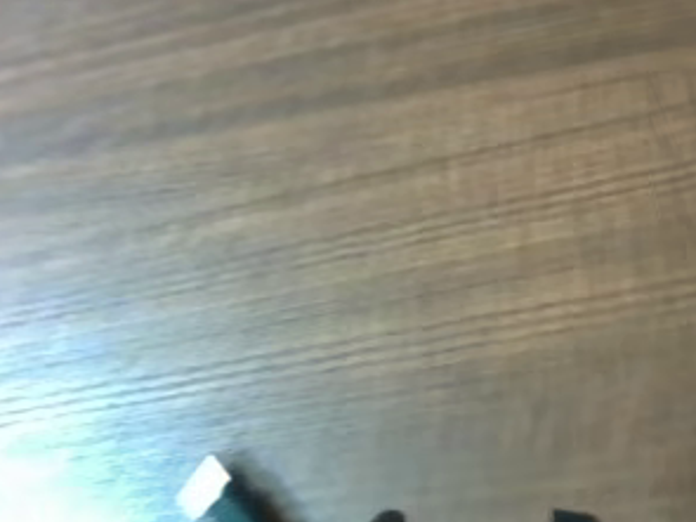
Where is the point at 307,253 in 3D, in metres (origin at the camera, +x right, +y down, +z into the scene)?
(-0.008, -0.001, 0.165)

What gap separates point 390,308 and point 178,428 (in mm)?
51

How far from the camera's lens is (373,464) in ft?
0.487

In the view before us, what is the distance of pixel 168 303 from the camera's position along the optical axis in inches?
6.87

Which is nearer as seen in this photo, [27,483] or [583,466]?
[583,466]

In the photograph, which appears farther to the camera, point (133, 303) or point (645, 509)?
point (133, 303)

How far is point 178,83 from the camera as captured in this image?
0.189 m

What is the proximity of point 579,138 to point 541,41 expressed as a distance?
24mm

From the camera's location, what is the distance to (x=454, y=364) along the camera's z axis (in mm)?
148

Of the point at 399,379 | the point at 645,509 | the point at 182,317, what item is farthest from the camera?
the point at 182,317

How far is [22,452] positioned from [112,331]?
0.031 meters

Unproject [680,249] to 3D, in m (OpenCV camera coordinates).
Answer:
(0.063, -0.002, 0.137)

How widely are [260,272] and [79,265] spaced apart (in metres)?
0.045

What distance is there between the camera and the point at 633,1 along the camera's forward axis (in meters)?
0.153

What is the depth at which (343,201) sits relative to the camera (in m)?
0.165

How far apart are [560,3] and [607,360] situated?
0.077 metres

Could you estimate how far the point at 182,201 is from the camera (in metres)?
0.180

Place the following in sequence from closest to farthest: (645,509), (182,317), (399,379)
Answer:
(645,509), (399,379), (182,317)

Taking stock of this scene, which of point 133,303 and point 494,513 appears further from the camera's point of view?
point 133,303

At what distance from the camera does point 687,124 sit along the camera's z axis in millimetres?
142

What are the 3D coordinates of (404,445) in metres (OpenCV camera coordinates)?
(0.011, 0.035, 0.147)

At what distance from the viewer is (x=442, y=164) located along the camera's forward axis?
0.159m
